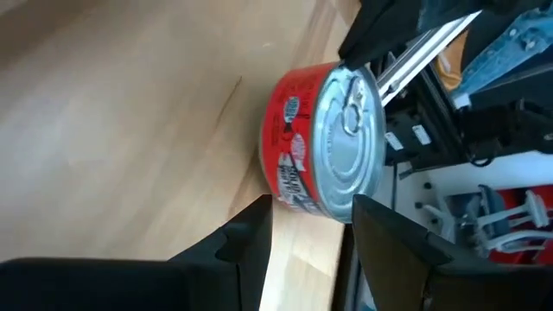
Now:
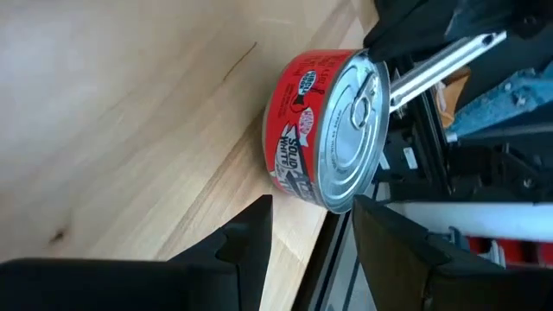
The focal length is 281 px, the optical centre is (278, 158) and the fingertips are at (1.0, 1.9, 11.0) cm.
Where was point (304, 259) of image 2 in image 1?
[331, 273]
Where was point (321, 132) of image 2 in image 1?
[315, 154]
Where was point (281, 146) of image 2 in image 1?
[281, 174]
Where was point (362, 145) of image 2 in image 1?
[361, 149]
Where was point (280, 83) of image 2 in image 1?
[267, 113]
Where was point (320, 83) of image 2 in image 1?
[304, 107]
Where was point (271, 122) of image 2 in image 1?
[267, 153]
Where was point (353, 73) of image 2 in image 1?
[335, 86]
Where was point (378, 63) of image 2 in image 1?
[359, 68]
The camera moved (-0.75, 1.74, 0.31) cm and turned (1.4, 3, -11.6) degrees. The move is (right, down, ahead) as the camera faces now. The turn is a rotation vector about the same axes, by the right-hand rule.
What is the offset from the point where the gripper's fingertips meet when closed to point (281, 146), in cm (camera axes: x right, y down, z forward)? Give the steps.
Match in image 1: (281, 174)
Lens distortion: small
Without the rotation = (281, 174) rotated by (-1.4, -3, 11.6) degrees = (262, 180)
Parallax in y = 180 - 146 = 34 px
Pixels from centre = 180 - 158 = 22 px
Depth = (focal length × move down - pixels from centre × move ahead) / parallax = (281 × 1.74 - 22 × 0.31) / 34 = (488.94 - 6.82) / 34 = 482.12 / 34 = 14.2 cm
Right of the camera = (x - centre x) × depth / focal length = (281 - 278) × 14.2 / 281 = 0.2 cm
Down from the camera = (y - centre y) × depth / focal length = (146 - 158) × 14.2 / 281 = -0.6 cm
From the fingertips = (right, down, depth) - fingertips = (0.2, -0.6, 14.2) - (1.0, 1.9, 11.0) = (-0.8, -2.5, 3.2) cm
Would the fingertips close on that exact spot? no
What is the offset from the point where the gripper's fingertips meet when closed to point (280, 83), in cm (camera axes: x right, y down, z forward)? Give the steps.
Match in image 1: (267, 113)
Lens distortion: small
Without the rotation = (267, 113) rotated by (-1.4, -3, 11.6) degrees = (261, 117)
Parallax in y = 117 - 83 = 34 px
Pixels from centre = 117 - 158 = -41 px
Depth = (focal length × move down - pixels from centre × move ahead) / parallax = (281 × 1.74 - (-41) × 0.31) / 34 = (488.94 - (-12.71)) / 34 = 501.65 / 34 = 14.8 cm
Right of the camera = (x - centre x) × depth / focal length = (280 - 278) × 14.8 / 281 = 0.1 cm
Down from the camera = (y - centre y) × depth / focal length = (83 - 158) × 14.8 / 281 = -4.0 cm
From the fingertips = (right, down, depth) - fingertips = (0.1, -4.0, 14.8) - (1.0, 1.9, 11.0) = (-0.9, -5.9, 3.8) cm
Would the fingertips close on that exact spot? no
